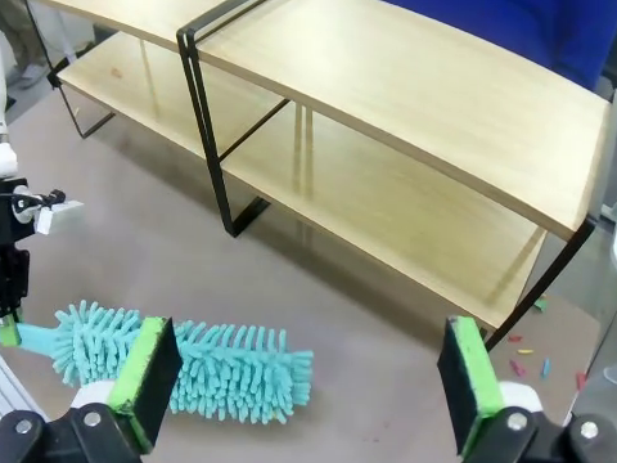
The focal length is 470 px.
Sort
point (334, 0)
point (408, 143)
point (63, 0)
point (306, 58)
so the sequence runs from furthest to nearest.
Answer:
point (63, 0)
point (334, 0)
point (306, 58)
point (408, 143)

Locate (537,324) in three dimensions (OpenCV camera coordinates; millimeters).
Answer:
(343, 141, 628)

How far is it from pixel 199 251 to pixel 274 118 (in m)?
0.234

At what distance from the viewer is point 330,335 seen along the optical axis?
0.630 m

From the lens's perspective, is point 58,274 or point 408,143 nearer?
point 408,143

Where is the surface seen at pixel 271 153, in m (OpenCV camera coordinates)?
(-0.048, -0.102, 0.600)

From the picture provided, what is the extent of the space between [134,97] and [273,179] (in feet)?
0.954

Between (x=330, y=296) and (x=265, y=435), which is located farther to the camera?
(x=330, y=296)

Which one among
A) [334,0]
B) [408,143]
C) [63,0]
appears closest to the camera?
[408,143]

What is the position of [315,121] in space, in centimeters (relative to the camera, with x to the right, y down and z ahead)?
(1.0, -15.4, 63.9)

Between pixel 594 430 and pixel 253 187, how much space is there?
516 mm

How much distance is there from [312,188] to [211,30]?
0.743 feet

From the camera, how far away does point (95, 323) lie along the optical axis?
46.3cm

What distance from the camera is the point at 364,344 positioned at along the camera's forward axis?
0.623m

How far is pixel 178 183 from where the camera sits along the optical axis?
0.782 m

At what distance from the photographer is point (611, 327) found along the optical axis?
1.340 metres

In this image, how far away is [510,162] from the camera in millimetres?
351

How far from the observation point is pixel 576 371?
58.3 cm

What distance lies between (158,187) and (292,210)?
0.335m

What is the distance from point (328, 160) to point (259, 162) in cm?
9.0

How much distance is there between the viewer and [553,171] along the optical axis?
1.139ft

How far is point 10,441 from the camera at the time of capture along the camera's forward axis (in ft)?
0.261

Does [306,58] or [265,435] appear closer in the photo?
[306,58]
